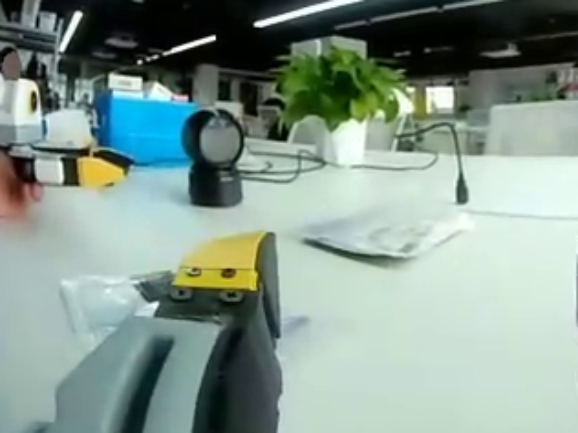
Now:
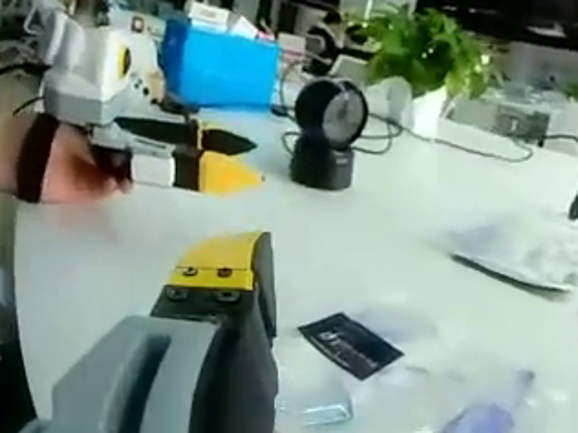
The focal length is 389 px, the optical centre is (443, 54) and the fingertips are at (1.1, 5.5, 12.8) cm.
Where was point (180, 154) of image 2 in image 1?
[67, 158]
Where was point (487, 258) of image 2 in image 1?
[331, 237]
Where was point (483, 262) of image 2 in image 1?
[327, 241]
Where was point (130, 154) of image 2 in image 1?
[33, 160]
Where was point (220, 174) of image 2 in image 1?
[91, 169]
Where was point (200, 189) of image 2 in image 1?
[80, 183]
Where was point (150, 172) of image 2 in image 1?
[46, 173]
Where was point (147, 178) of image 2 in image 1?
[45, 178]
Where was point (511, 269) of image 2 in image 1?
[349, 243]
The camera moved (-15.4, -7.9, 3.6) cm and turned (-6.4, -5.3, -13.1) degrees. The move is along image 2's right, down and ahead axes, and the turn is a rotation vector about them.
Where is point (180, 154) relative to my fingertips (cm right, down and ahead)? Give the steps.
In image 1: (67, 158)
Lens distortion: too large to triangulate
Depth: about 21.5 cm
Right of the camera: about -18.1 cm
Down from the camera: about 6.9 cm
Offset = (right, down, depth) - fingertips = (-18.1, 6.9, 21.5) - (1.1, 5.5, 12.8) = (-19.2, 1.4, 8.7) cm
Between the fingers? no
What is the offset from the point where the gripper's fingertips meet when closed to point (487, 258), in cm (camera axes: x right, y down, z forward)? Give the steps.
In image 1: (331, 237)
Lens distortion: too large to triangulate
Depth: about 33.3 cm
Right of the camera: about 4.2 cm
Down from the camera: about 19.6 cm
Offset = (right, down, depth) - fingertips = (4.2, 19.6, 33.3) - (1.1, 5.5, 12.8) = (3.1, 14.1, 20.5) cm
Between the fingers? no
